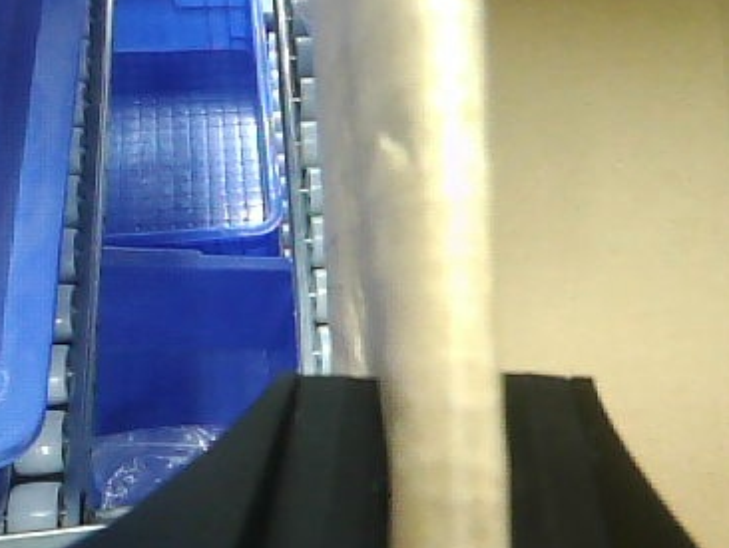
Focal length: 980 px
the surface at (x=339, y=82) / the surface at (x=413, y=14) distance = 2.9 centimetres
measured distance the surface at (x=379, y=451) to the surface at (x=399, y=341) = 1.2 centimetres
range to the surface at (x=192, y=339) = 102.9 centimetres
